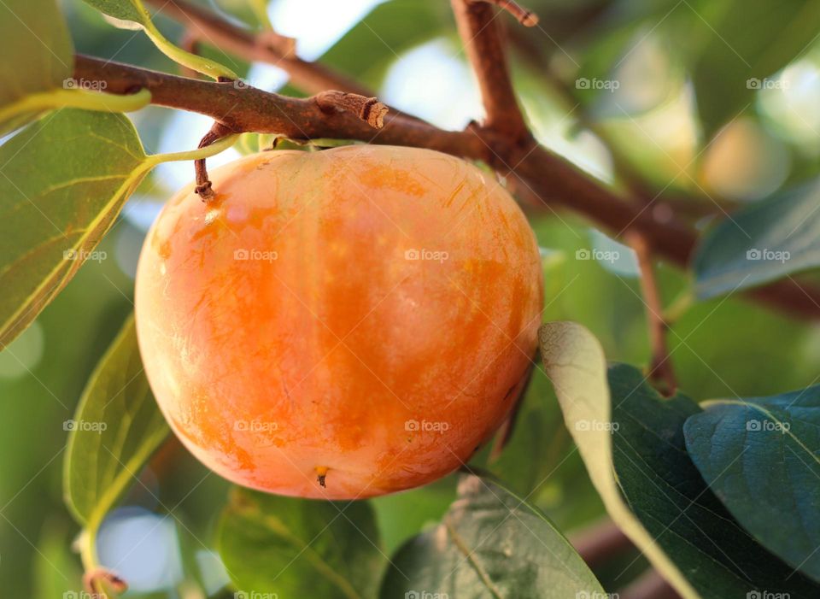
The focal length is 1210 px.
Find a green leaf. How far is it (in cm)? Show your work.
Pixel: (490, 553)
Opposite edges: (398, 553), (582, 560)
Size in pixels = sqrt((582 - 398)**2 + (560 - 553)**2) = 184 px
Real size ~ 3.5 cm
Depth = focal length * real size / size in pixels = 1210 * 3.5 / 184 = 23.0 cm
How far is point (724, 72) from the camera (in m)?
0.366
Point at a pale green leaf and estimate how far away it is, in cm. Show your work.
Pixel: (111, 431)
Opposite edges: (87, 525), (131, 317)
Size in pixels = sqrt((131 - 87)**2 + (525 - 317)**2) = 213 px
Real size ~ 4.6 cm
Depth = focal length * real size / size in pixels = 1210 * 4.6 / 213 = 26.1 cm
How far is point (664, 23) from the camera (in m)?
0.374
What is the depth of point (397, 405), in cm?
20.0
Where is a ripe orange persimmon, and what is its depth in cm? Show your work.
Pixel: (337, 316)
Opposite edges: (143, 350), (539, 285)
Size in pixels = sqrt((539 - 143)**2 + (350 - 285)**2) = 401 px
Real size ~ 6.7 cm
Depth = focal length * real size / size in pixels = 1210 * 6.7 / 401 = 20.2 cm
